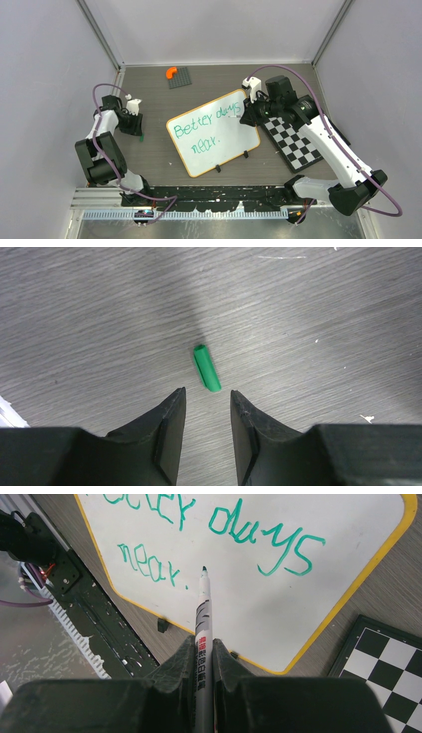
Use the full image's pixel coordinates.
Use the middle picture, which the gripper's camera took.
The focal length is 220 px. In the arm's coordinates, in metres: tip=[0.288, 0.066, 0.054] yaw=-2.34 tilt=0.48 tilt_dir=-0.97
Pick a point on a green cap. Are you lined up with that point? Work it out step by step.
Green cap: at (207, 368)
Spot straight below the gripper: (203, 373)
Offset right in the image ≈ 0.004 m
Offset up in the image ≈ 0.005 m
Image right, in the arm's axes = (cos(yaw), sin(yaw)) = (cos(-2.34), sin(-2.34)) = (-0.696, -0.718)
Image up, in the arm's axes = (-sin(yaw), cos(yaw)) = (0.718, -0.696)
Move = offset right × image right + offset up × image up = 0.004 × (-0.696, -0.718) + 0.005 × (0.718, -0.696) = (0.001, -0.006) m
Target = tip + move = (0.288, 0.066) + (0.001, -0.006) = (0.289, 0.060) m
Length of the move = √(0.001² + (-0.006)²) = 0.006 m
Lined up (within 0.02 m)? 0.006 < 0.02, so yes
